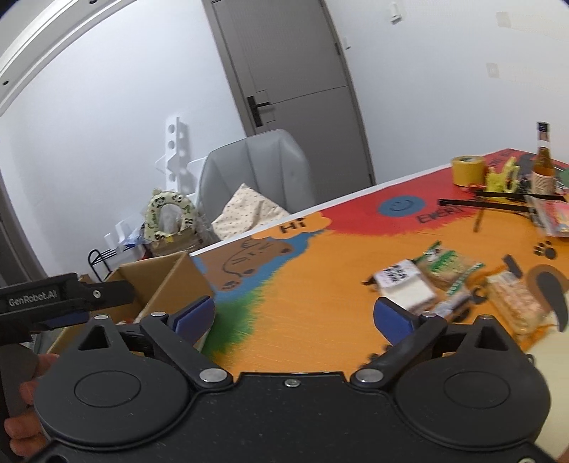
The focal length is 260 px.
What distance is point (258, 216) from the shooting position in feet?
3.509

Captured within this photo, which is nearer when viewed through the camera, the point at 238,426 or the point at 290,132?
the point at 238,426

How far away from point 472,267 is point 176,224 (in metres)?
1.776

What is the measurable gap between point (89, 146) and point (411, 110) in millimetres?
2301

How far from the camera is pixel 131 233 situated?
74.76 inches

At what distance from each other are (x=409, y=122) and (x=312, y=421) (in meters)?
1.530

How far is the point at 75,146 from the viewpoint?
1.563 meters

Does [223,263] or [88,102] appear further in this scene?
[88,102]

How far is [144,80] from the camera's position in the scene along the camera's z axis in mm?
1510

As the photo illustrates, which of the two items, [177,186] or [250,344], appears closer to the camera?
[250,344]

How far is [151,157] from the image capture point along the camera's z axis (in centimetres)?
175.8

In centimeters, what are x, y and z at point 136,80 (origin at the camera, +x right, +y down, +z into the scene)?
(-116.0, -115.5, 149.4)

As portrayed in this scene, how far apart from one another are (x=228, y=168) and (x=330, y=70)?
1.259 m

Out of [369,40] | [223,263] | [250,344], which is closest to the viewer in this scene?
[250,344]

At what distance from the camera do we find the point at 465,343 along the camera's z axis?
0.065 meters

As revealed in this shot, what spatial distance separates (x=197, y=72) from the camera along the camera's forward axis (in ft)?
5.167

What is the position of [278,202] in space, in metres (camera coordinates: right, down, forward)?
(-0.055, -0.139, 1.130)

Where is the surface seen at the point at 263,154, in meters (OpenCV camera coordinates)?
(-0.121, -0.343, 1.089)

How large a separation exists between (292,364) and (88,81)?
7.859 ft

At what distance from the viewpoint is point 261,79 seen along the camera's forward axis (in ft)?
5.492

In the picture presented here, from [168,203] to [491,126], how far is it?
1.774m

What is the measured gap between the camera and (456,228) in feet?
1.200

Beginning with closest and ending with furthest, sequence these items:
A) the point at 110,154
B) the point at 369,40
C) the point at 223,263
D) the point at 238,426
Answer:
the point at 238,426, the point at 223,263, the point at 369,40, the point at 110,154
